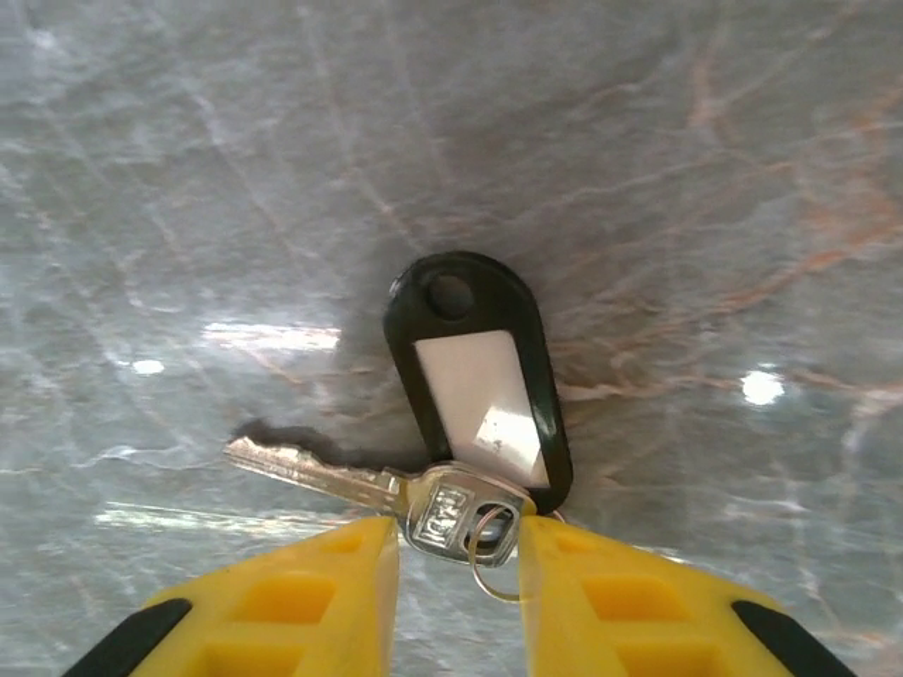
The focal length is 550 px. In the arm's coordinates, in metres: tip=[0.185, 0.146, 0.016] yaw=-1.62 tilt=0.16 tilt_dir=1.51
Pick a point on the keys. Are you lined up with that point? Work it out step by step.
Keys: at (440, 508)
Going straight down, the gripper lands at: (459, 541)
Error right in the picture ≈ -0.003 m
Error up in the picture ≈ 0.007 m
Picture right, in the arm's axes = (cos(yaw), sin(yaw)) = (cos(-1.62), sin(-1.62)) = (-0.049, -0.999)
Picture up, in the arm's axes = (-sin(yaw), cos(yaw)) = (0.999, -0.049)
Move = error right × picture right + error up × picture up = -0.003 × (-0.049, -0.999) + 0.007 × (0.999, -0.049) = (0.007, 0.003) m
Goal = tip + move = (0.185, 0.146) + (0.007, 0.003) = (0.192, 0.149) m
Length of the move = √(0.007² + 0.003²) = 0.008 m
Lined up (within 0.02 m)? 0.008 < 0.02, so yes
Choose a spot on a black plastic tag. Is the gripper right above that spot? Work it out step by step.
Black plastic tag: at (480, 374)
Going straight down, the gripper lands at: (459, 541)
Error right in the picture ≈ 0.002 m
Error up in the picture ≈ 0.032 m
Picture right, in the arm's axes = (cos(yaw), sin(yaw)) = (cos(-1.62), sin(-1.62)) = (-0.049, -0.999)
Picture up, in the arm's axes = (-sin(yaw), cos(yaw)) = (0.999, -0.049)
Move = error right × picture right + error up × picture up = 0.002 × (-0.049, -0.999) + 0.032 × (0.999, -0.049) = (0.032, -0.004) m
Goal = tip + move = (0.185, 0.146) + (0.032, -0.004) = (0.217, 0.142) m
Length of the move = √(0.032² + (-0.004)²) = 0.032 m
Lined up (within 0.02 m)? 0.032 ≥ 0.02, so no
